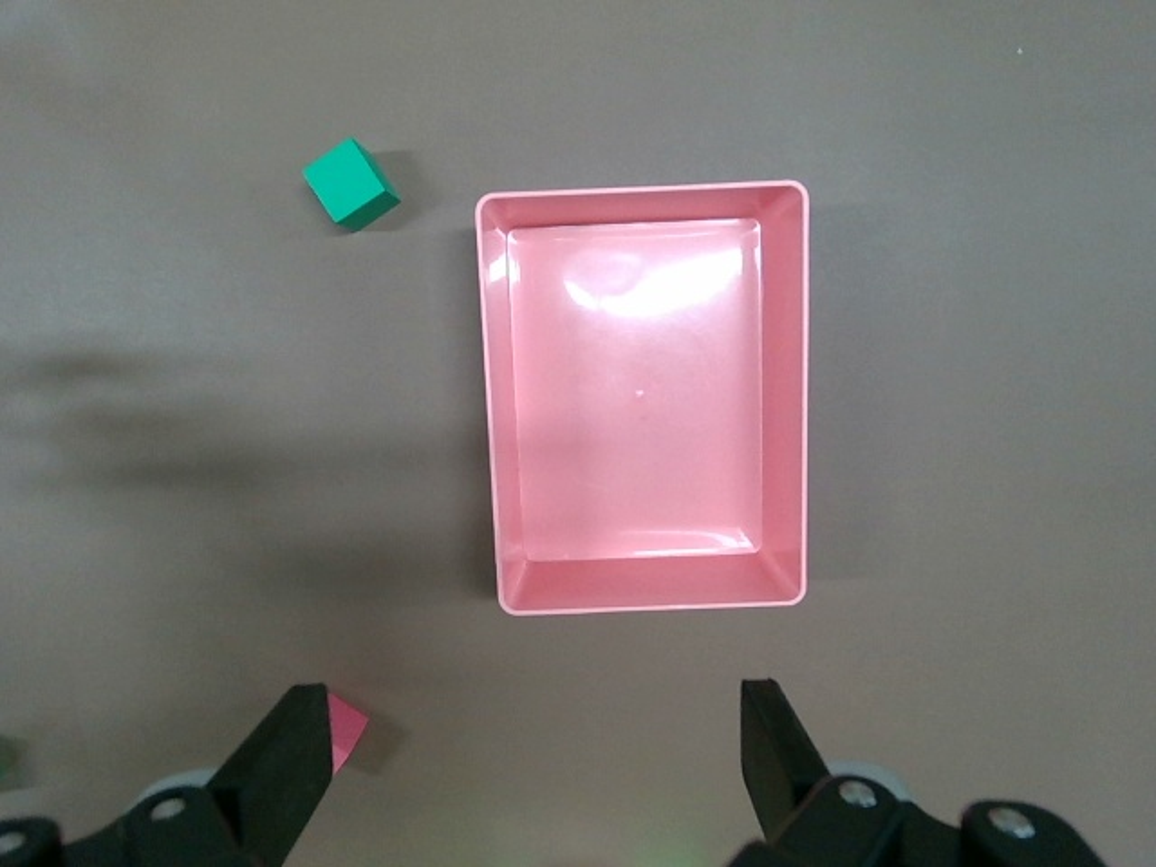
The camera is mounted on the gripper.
The green cube near 347,179 is the target; the vertical direction the glossy pink bin near 643,311 needs to travel in the image is up.
With the green cube near 347,179 as the reference, the glossy pink bin near 643,311 lies to the right in the picture.
